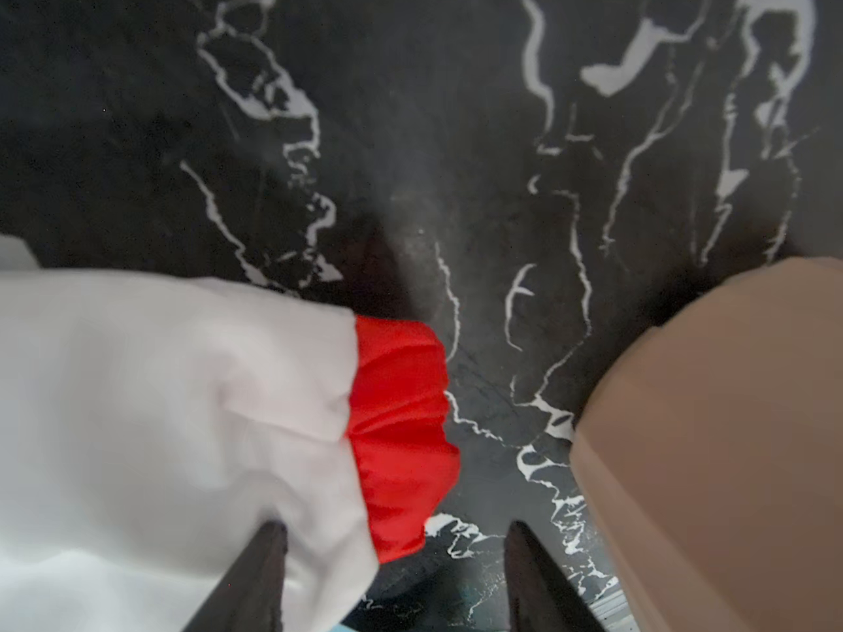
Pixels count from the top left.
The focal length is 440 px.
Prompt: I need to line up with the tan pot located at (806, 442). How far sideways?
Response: right: 3 in

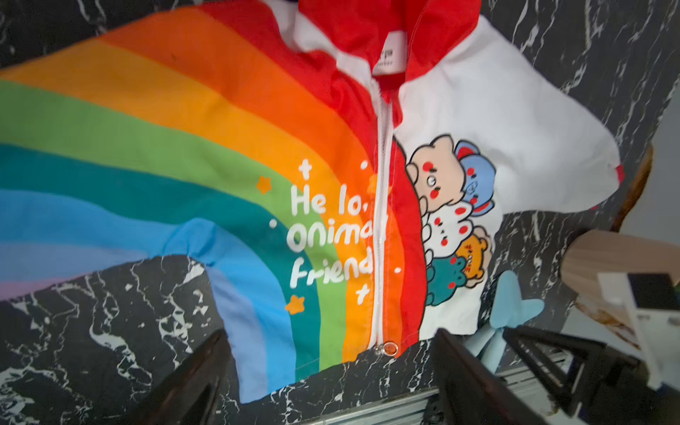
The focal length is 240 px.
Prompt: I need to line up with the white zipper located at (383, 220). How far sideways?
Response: right: 2 in

